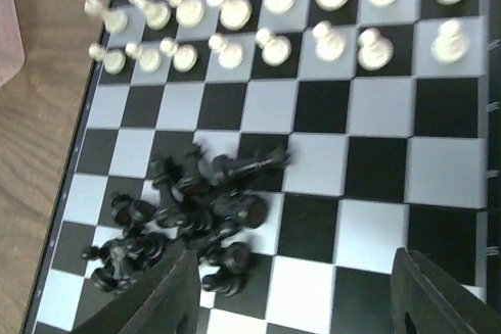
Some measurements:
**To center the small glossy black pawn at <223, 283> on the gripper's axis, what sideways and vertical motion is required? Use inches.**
left by 1.4 in / down by 3.4 in

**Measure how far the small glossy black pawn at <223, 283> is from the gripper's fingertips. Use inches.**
4.9 in

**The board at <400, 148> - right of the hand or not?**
yes

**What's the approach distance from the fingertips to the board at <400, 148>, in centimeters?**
10.2 cm

